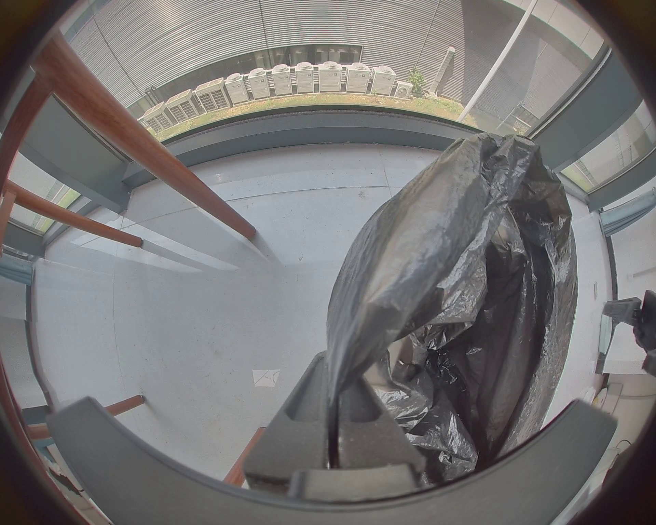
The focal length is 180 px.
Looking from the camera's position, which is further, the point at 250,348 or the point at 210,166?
the point at 210,166

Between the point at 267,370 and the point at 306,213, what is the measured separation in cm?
32.4

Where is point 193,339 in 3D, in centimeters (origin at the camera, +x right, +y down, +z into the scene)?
(-28.3, 16.4, 30.1)

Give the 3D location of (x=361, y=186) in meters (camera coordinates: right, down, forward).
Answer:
(0.077, -0.173, 0.381)

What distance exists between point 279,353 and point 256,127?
1.686 ft

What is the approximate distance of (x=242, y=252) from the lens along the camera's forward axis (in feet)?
1.120

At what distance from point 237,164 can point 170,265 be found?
0.295 m

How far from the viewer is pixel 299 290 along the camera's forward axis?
331 millimetres

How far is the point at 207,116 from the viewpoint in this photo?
335mm

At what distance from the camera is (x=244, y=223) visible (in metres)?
0.298

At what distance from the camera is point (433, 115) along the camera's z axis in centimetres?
38.5

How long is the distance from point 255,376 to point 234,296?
16.4 cm

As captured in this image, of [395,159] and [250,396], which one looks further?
[395,159]

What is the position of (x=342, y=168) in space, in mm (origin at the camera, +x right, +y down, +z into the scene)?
(36, -221, 388)

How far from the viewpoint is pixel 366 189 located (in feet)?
1.244

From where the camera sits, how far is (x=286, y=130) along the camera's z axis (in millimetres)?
356

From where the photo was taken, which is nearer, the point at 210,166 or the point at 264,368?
the point at 264,368

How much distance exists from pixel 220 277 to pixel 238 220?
0.134m

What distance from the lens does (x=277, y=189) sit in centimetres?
37.1

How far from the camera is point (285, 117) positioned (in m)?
0.363

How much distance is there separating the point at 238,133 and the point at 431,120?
1.768 ft
